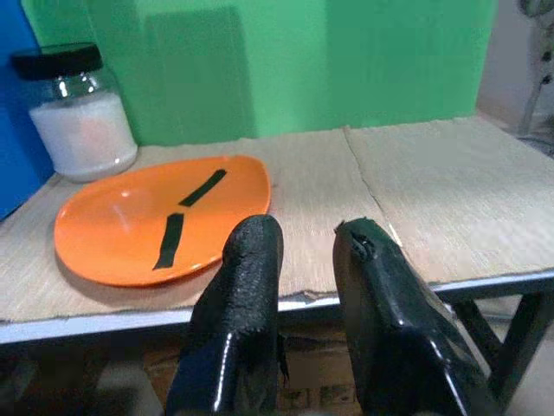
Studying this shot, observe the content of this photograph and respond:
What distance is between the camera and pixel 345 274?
84 mm

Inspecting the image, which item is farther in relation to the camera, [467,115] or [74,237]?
[467,115]

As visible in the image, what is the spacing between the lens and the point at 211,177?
0.46 metres

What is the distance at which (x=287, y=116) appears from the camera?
55.4cm

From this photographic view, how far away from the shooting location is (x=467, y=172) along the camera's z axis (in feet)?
1.44

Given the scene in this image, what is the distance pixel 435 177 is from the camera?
0.43 meters

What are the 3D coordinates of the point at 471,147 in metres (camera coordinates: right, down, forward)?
(0.266, -0.084, 0.492)

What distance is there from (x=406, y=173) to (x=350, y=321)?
0.40m

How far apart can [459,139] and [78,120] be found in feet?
1.71

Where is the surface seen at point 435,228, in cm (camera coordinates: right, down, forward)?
(15.3, 2.0, 34.9)

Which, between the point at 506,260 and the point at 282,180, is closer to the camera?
the point at 506,260

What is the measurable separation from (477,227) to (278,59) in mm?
344

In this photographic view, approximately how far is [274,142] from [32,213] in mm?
335

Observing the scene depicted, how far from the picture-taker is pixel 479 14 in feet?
1.58

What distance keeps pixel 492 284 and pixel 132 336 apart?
11.32 inches

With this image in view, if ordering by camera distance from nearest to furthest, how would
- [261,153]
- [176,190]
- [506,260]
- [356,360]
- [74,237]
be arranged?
[356,360], [506,260], [74,237], [176,190], [261,153]

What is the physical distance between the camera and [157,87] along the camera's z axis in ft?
1.72

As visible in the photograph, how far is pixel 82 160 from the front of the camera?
1.550ft

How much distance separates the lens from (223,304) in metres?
0.06

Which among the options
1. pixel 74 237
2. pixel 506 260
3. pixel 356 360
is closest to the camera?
pixel 356 360

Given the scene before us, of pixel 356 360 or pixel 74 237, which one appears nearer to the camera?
pixel 356 360

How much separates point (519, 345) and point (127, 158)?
582mm

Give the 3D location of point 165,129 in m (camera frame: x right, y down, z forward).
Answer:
(-0.181, -0.124, 0.559)
